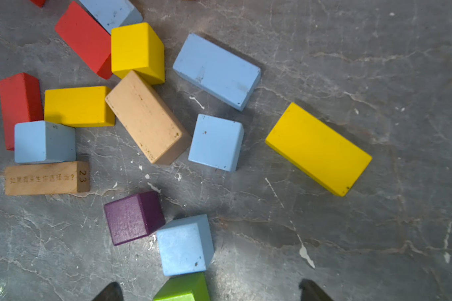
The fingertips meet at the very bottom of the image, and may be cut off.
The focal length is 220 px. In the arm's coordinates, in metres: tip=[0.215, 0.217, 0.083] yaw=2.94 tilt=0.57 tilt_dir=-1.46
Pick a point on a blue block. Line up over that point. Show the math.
Blue block: pixel (185, 243)
Spot straight below the gripper: (230, 244)
Offset right in the picture ≈ -0.027 m
Offset up in the picture ≈ 0.007 m
Picture right, in the arm's axes = (cos(yaw), sin(yaw)) = (cos(2.94), sin(2.94)) = (-0.980, 0.200)
Picture up, in the arm's axes = (-sin(yaw), cos(yaw)) = (-0.200, -0.980)
Move = offset right * picture right + offset up * picture up = -0.027 * (-0.980, 0.200) + 0.007 * (-0.200, -0.980) = (0.025, -0.012) m
Goal = tip + move = (0.215, 0.217) + (0.025, -0.012) = (0.240, 0.205) m
Distance to move = sqrt(0.025^2 + (-0.012)^2) = 0.028 m
Lined up before moving (within 0.02 m)? 0.028 >= 0.02, so no
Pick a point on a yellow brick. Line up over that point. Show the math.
Yellow brick: pixel (322, 153)
Spot straight below the gripper: (230, 244)
Offset right in the picture ≈ 0.062 m
Offset up in the picture ≈ 0.062 m
Picture right, in the arm's axes = (cos(yaw), sin(yaw)) = (cos(2.94), sin(2.94)) = (-0.980, 0.200)
Picture up, in the arm's axes = (-sin(yaw), cos(yaw)) = (-0.200, -0.980)
Move = offset right * picture right + offset up * picture up = 0.062 * (-0.980, 0.200) + 0.062 * (-0.200, -0.980) = (-0.073, -0.048) m
Goal = tip + move = (0.215, 0.217) + (-0.073, -0.048) = (0.142, 0.169) m
Distance to move = sqrt((-0.073)^2 + (-0.048)^2) = 0.087 m
Lined up before moving (within 0.02 m)? 0.087 >= 0.02, so no
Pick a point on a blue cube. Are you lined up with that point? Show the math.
Blue cube: pixel (218, 135)
Spot straight below the gripper: (230, 244)
Offset right in the picture ≈ -0.004 m
Offset up in the picture ≈ 0.072 m
Picture right, in the arm's axes = (cos(yaw), sin(yaw)) = (cos(2.94), sin(2.94)) = (-0.980, 0.200)
Picture up, in the arm's axes = (-sin(yaw), cos(yaw)) = (-0.200, -0.980)
Move = offset right * picture right + offset up * picture up = -0.004 * (-0.980, 0.200) + 0.072 * (-0.200, -0.980) = (-0.010, -0.071) m
Goal = tip + move = (0.215, 0.217) + (-0.010, -0.071) = (0.205, 0.146) m
Distance to move = sqrt((-0.010)^2 + (-0.071)^2) = 0.072 m
Lined up (within 0.02 m)? 0.072 >= 0.02, so no
